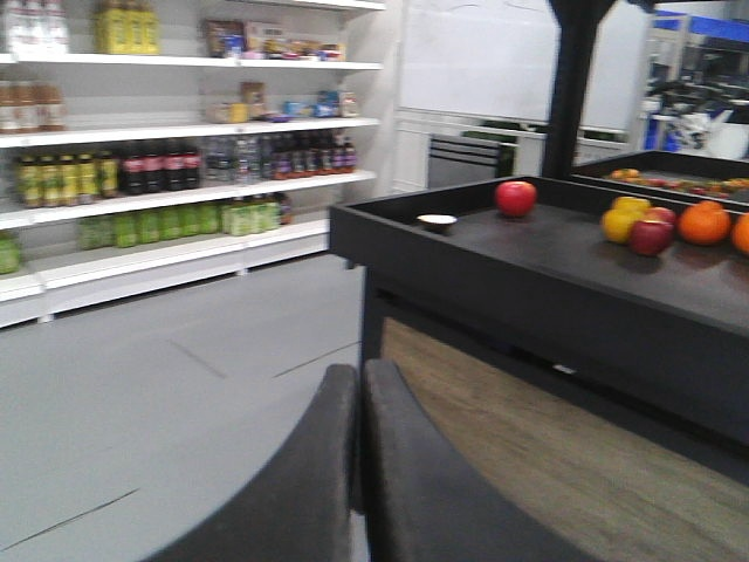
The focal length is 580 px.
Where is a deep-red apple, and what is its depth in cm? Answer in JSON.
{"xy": [513, 196], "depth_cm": 139.4}
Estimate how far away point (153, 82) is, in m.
2.737
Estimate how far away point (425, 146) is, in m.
2.954
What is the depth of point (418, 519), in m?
0.067
